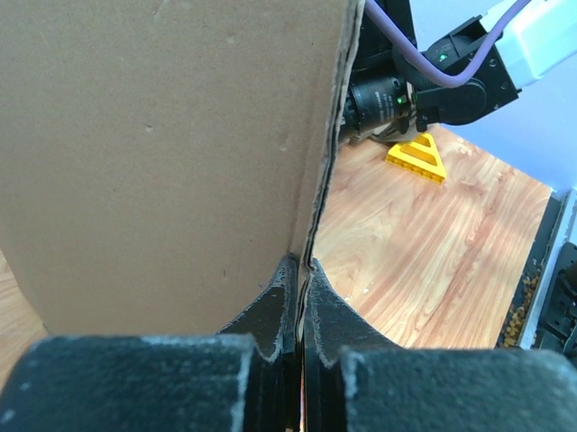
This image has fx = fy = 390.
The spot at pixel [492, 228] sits 54.7 cm from the camera.
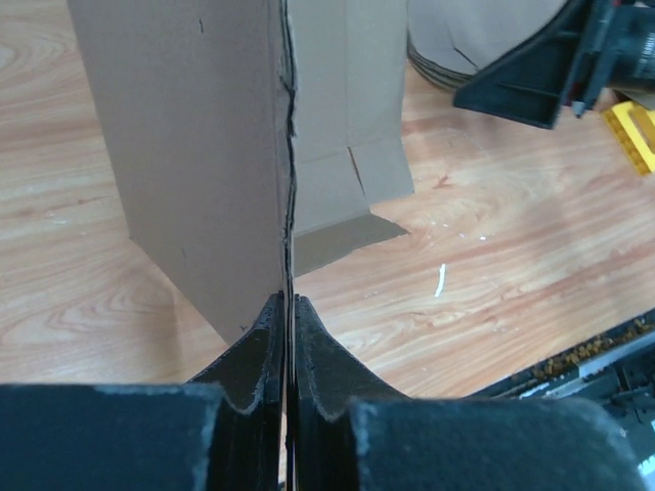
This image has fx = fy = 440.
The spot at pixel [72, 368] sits 29.7 cm from the camera.
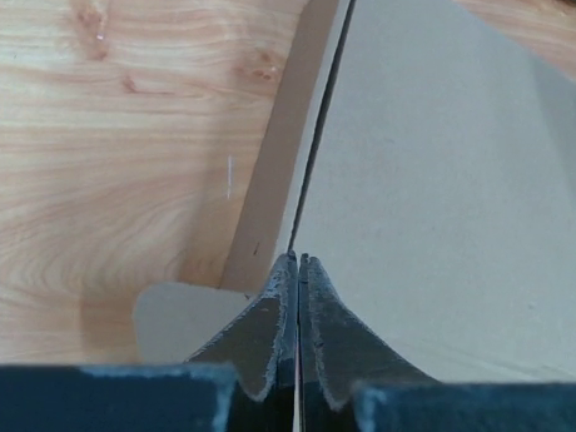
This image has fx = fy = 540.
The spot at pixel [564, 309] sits 28.3 cm from the camera.
